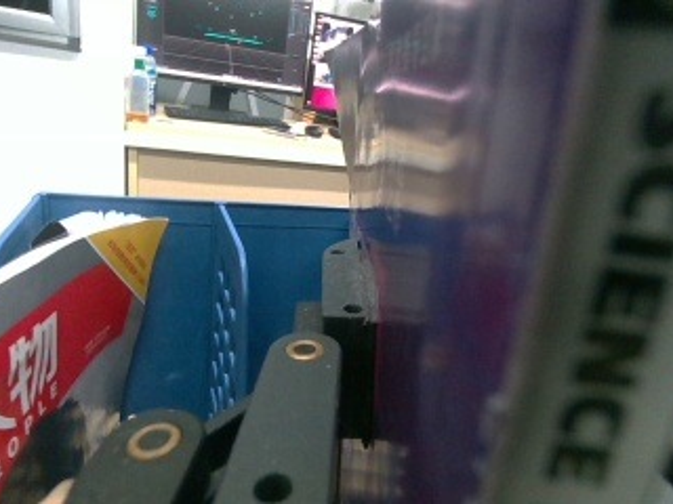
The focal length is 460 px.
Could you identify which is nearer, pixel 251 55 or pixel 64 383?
pixel 64 383

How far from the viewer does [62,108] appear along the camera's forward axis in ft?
3.918

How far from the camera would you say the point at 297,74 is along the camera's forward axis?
1.750m

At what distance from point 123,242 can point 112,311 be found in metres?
0.035

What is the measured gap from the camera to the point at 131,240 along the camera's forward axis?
0.202 metres

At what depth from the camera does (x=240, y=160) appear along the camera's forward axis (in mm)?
1410

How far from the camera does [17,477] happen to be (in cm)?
14.4

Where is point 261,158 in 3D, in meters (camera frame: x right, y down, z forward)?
(-0.234, -0.294, 1.424)

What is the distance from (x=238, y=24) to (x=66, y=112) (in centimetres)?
72.3

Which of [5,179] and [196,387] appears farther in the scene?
[5,179]

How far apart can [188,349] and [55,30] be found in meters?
1.223

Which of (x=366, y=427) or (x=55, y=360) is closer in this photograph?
(x=366, y=427)

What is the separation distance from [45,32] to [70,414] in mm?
1277

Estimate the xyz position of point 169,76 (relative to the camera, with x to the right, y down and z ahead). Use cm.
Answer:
(-60.5, -63.7, 163.4)

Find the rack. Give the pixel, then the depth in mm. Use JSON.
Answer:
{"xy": [181, 347], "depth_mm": 263}

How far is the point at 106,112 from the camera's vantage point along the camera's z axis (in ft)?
4.051

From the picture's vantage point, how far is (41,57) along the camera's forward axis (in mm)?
1138

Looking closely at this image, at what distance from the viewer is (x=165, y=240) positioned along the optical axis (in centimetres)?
23.5
